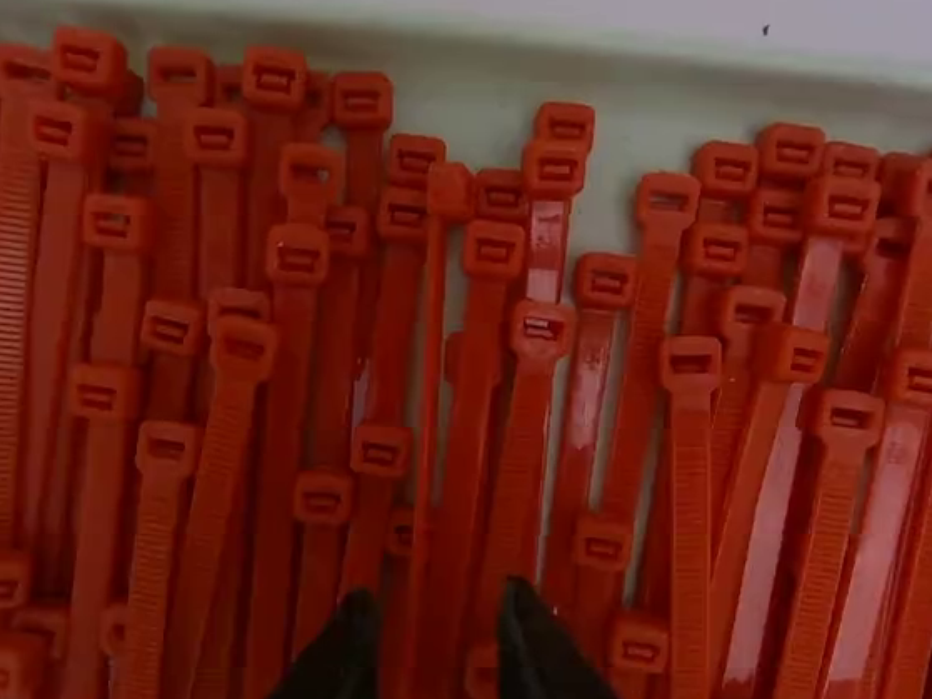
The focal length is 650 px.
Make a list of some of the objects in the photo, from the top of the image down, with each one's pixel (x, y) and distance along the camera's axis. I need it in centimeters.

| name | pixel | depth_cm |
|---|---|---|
| red cable tie | [274, 80] | 9.9 |
| red cable tie | [180, 80] | 10.4 |
| red cable tie | [362, 102] | 10.5 |
| red cable tie | [315, 115] | 10.4 |
| red cable tie | [70, 139] | 9.7 |
| red cable tie | [666, 204] | 10.6 |
| red cable tie | [882, 266] | 10.2 |
| red cable tie | [606, 284] | 10.6 |
| red cable tie | [787, 359] | 9.9 |
| red cable tie | [324, 492] | 10.5 |

